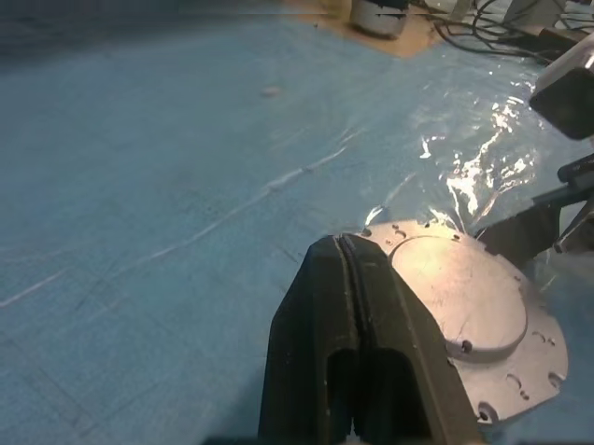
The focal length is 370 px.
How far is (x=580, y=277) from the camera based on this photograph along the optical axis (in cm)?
22.6

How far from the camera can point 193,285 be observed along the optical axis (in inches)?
6.95

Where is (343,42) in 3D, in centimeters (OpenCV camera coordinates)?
(6.2, -24.0, 48.8)

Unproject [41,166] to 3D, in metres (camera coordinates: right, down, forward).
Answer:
(-0.153, -0.034, 0.218)

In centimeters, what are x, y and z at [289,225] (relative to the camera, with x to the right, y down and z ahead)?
(-0.4, 0.2, 21.9)

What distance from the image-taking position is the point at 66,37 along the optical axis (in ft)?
1.173

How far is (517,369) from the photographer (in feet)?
0.408

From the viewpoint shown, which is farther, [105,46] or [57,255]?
[105,46]

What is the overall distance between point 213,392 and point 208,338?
2.4 centimetres

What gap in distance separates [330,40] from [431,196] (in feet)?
1.030

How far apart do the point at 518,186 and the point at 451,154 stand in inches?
2.33

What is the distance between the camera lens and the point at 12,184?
8.03 inches

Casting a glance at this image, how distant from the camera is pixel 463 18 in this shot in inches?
26.88

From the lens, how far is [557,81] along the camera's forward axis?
0.194m

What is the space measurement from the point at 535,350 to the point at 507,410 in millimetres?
30

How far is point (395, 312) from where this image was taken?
67 millimetres

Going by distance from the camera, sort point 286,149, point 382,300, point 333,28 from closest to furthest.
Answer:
1. point 382,300
2. point 286,149
3. point 333,28

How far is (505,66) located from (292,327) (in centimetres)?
62.2

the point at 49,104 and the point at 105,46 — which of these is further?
the point at 105,46

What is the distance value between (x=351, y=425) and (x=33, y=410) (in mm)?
121

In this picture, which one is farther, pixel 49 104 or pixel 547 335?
pixel 49 104

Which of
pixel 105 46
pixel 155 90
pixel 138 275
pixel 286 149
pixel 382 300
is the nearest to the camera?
pixel 382 300

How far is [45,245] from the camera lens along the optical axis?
17.9cm
